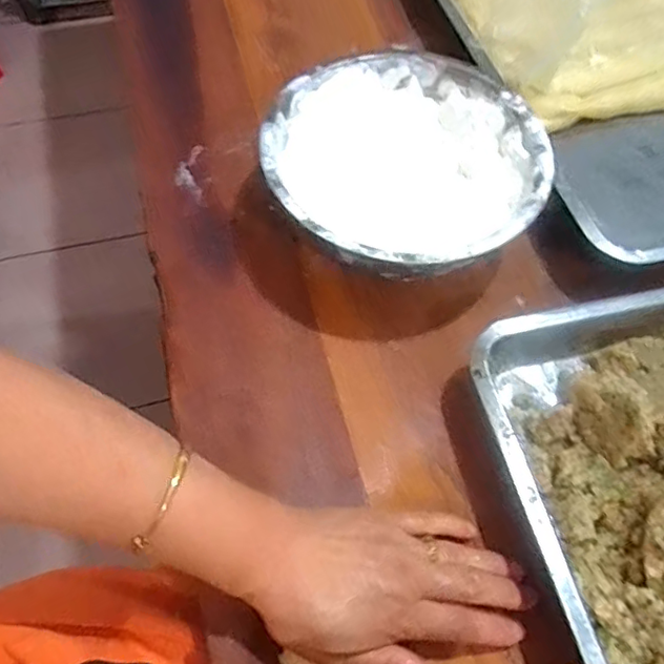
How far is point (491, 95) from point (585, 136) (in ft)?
0.44

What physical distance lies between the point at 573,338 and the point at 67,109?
1.48m

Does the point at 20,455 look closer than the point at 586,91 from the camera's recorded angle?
Yes

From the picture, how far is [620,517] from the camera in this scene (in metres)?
0.40

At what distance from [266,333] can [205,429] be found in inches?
3.46

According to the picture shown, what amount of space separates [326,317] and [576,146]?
306 mm

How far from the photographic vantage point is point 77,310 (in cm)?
126.3

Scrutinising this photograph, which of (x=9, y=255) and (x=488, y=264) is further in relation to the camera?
(x=9, y=255)

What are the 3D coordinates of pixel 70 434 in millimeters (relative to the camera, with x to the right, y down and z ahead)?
(-130, 51, 304)

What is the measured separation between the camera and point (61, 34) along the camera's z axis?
5.640ft

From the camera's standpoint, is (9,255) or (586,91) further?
(9,255)

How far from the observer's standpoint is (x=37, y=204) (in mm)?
1342

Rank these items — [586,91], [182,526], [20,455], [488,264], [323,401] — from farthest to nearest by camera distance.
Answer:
1. [586,91]
2. [488,264]
3. [323,401]
4. [182,526]
5. [20,455]

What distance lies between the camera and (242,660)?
1.212 ft

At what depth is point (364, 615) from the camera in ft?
1.13

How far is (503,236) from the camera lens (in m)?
0.44

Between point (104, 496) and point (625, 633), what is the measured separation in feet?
1.00

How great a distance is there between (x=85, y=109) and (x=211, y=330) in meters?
1.31

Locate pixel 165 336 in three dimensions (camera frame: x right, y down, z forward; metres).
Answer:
(-0.130, 0.004, 0.479)

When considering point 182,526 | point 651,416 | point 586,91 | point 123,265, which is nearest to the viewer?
point 182,526

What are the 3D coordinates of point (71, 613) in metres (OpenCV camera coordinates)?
(-0.172, 0.185, 0.403)

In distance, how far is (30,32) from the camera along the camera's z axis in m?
1.74

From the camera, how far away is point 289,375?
1.532ft
